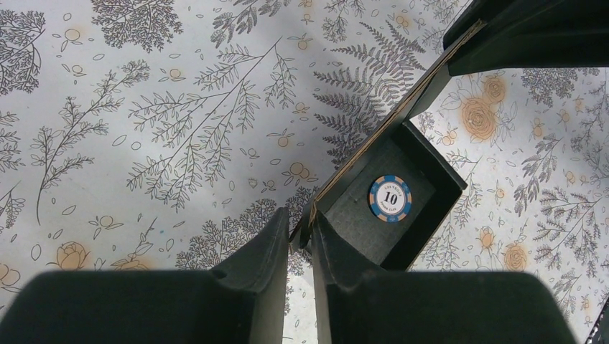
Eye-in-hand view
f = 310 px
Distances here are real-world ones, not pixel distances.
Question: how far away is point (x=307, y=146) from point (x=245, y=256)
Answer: 17.3 cm

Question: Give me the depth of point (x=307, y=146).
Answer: 25.3 cm

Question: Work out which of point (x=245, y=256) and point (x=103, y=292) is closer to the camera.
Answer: point (x=103, y=292)

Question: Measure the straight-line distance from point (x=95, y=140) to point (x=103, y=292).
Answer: 22.1 cm

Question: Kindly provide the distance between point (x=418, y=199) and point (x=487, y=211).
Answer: 7.9 cm

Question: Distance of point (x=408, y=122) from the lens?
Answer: 25.9 cm

